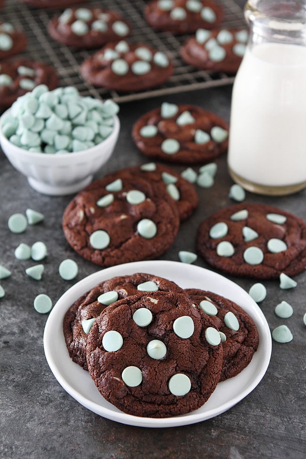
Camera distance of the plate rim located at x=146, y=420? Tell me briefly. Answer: About 0.419 m from the camera.
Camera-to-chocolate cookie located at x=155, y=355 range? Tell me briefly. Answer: About 0.433 m from the camera.
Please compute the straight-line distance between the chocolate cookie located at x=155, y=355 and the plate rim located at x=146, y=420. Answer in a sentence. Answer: That's roughly 0.035 m.
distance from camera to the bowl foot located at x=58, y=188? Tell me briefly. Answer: Roughly 0.604 m.
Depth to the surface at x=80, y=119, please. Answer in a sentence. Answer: Its depth is about 0.570 m.
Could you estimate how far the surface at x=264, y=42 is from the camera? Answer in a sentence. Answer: It's 0.547 m away.
